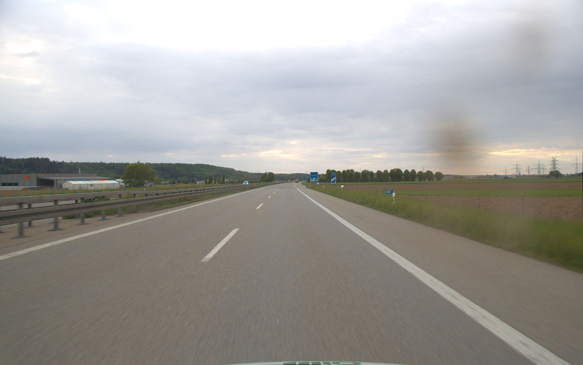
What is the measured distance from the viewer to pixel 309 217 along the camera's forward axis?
20.4m

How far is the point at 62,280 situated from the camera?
7294mm

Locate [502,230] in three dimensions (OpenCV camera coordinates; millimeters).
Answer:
(5491, 1281, 13014)

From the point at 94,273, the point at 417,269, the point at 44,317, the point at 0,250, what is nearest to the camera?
the point at 44,317

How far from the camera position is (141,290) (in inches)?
264

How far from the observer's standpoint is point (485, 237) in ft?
44.2

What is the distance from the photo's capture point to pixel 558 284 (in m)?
7.48

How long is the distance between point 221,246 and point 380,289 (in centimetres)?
512

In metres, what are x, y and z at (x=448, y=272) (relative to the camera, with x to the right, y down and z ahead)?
(2.56, 1.50, 8.29)

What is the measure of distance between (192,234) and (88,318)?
8.24m

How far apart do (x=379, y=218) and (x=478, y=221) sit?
6.16m

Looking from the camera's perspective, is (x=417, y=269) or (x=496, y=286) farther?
(x=417, y=269)

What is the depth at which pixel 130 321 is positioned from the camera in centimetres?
521

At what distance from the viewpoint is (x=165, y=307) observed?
586cm

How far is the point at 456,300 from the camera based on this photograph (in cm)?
631

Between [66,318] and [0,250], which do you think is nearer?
[66,318]

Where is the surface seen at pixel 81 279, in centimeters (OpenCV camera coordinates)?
(-322, 143, 736)

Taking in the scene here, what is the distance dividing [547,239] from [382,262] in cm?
417

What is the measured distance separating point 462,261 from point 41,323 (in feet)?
24.2

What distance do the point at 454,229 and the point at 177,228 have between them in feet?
28.6

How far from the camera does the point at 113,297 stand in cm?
625

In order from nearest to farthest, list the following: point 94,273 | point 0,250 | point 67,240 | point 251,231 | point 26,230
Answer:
point 94,273 → point 0,250 → point 67,240 → point 251,231 → point 26,230

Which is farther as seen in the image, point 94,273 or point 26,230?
point 26,230
